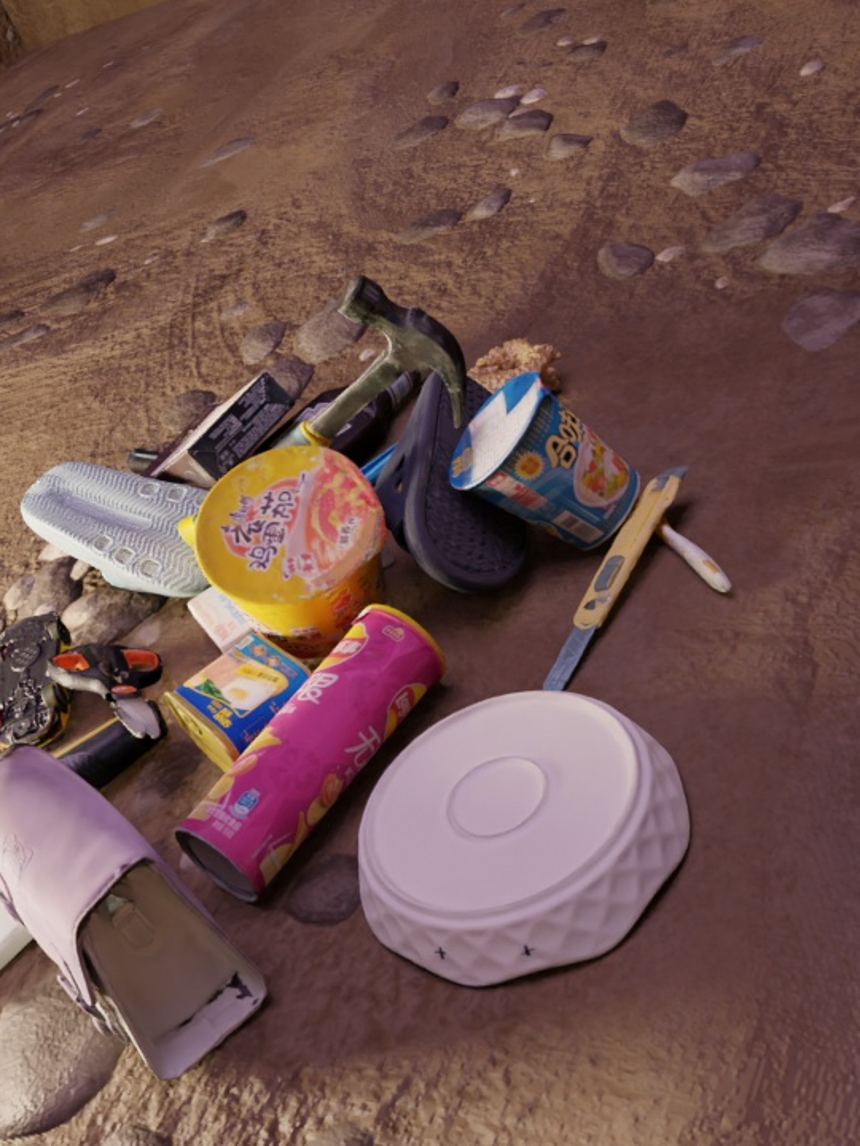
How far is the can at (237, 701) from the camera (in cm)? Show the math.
Edges: (277, 645), (193, 741)
Physical size parallel to the image plane ≈ 9.2 cm
Apparent size = √((277 - 193)² + (741 - 645)²) = 128 px
Focal length ≈ 1460 px
Depth = focal length · physical size / apparent size = 1460 · 9.2 / 128 = 104.9 cm
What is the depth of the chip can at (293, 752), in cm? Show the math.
Edges: (416, 623), (208, 876)
Physical size parallel to the image plane ≈ 21.7 cm
Apparent size = √((416 - 208)² + (876 - 623)²) = 328 px
Depth = focal length · physical size / apparent size = 1460 · 21.7 / 328 = 96.6 cm
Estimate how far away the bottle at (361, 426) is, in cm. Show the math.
Edges: (267, 446), (422, 376)
Physical size parallel to the image plane ≈ 15.4 cm
Apparent size = √((422 - 267)² + (446 - 376)²) = 170 px
Depth = focal length · physical size / apparent size = 1460 · 15.4 / 170 = 132.3 cm
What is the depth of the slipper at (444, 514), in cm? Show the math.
Edges: (414, 401), (516, 579)
Physical size parallel to the image plane ≈ 15.8 cm
Apparent size = √((516 - 414)² + (579 - 401)²) = 205 px
Depth = focal length · physical size / apparent size = 1460 · 15.8 / 205 = 112.5 cm
